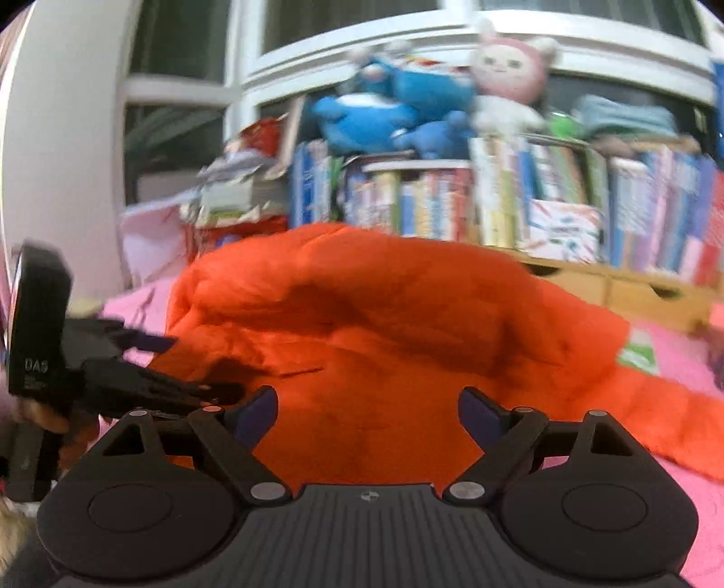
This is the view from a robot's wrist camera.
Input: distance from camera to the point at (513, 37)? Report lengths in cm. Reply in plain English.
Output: The depth is 49 cm.
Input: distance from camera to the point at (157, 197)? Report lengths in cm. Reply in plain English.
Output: The depth is 73 cm.
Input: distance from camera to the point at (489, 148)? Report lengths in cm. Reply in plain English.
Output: The depth is 54 cm.
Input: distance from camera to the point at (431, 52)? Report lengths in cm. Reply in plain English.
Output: The depth is 61 cm.
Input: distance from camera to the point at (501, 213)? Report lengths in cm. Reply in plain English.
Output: The depth is 57 cm.
